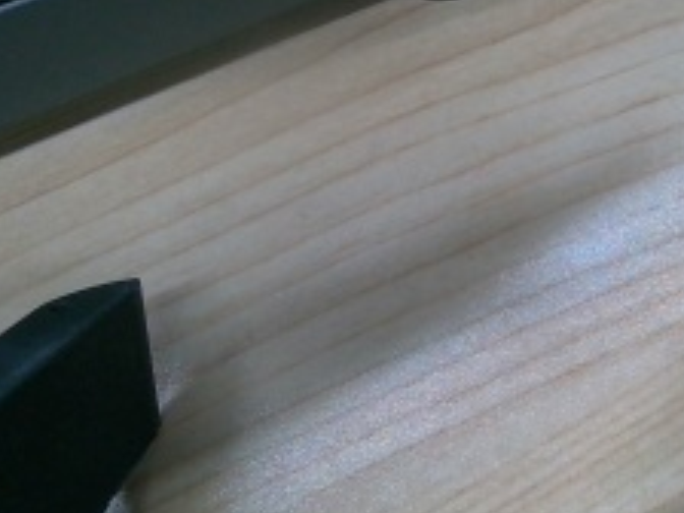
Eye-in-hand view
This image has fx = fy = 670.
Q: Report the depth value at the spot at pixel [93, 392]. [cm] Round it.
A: 8
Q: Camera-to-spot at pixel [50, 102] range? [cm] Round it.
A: 13
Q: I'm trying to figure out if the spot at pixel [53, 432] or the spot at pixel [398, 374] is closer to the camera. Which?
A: spot at pixel [53, 432]
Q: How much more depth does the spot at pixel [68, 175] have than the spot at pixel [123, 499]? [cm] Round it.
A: 5
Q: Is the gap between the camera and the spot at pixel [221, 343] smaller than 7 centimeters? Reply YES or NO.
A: NO
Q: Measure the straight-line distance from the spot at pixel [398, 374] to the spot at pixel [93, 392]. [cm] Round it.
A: 5
